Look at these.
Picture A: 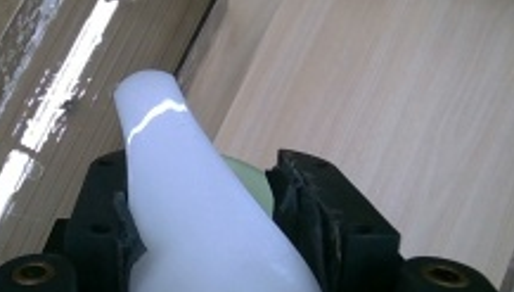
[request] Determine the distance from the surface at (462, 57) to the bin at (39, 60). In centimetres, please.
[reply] 32.2cm.
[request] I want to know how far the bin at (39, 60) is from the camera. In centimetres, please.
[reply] 37.4cm.
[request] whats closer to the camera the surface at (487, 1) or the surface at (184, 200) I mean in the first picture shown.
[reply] The surface at (184, 200).
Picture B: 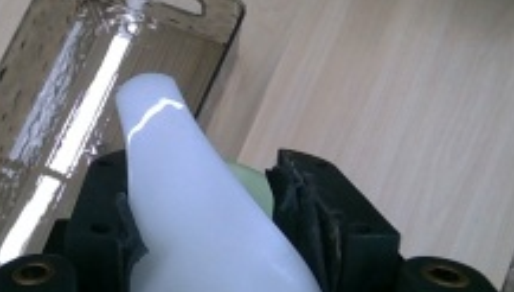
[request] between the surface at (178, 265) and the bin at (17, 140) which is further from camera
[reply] The bin at (17, 140).
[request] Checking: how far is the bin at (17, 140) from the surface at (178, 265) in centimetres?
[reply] 38.6cm.
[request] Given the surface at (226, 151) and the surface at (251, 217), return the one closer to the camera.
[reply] The surface at (251, 217).
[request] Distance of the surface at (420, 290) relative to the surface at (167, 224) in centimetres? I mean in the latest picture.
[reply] 4.0cm.
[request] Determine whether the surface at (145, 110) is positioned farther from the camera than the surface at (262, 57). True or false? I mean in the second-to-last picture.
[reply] False.
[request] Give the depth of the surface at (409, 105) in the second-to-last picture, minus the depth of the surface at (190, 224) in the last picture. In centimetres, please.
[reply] 32.1cm.
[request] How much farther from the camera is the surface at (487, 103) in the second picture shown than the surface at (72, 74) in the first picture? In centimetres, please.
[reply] 8.8cm.
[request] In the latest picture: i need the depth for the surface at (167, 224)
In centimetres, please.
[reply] 8.8cm.
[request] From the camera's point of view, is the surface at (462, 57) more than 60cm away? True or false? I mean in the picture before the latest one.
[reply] False.
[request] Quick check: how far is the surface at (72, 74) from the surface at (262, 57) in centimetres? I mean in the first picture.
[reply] 14.5cm.
